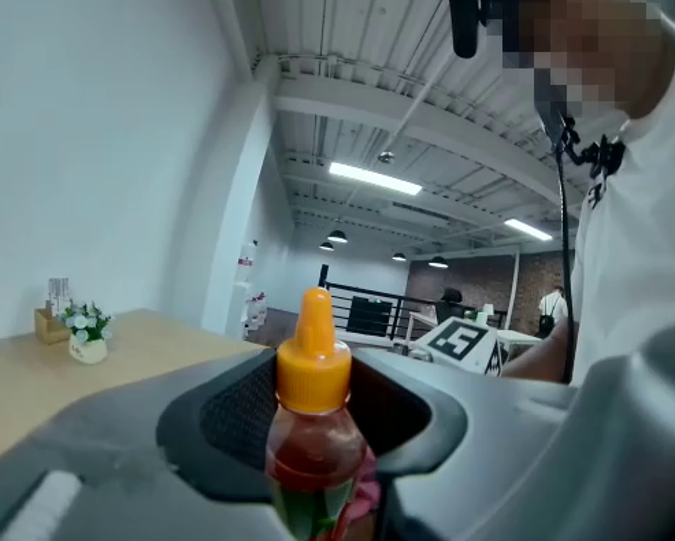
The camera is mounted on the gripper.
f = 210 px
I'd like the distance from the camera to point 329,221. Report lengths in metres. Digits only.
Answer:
4.71
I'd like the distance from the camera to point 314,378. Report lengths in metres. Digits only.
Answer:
0.09
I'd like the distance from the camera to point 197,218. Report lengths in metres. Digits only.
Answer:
1.15
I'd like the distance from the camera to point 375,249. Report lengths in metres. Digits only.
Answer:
4.94
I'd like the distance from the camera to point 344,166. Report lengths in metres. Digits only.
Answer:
2.11
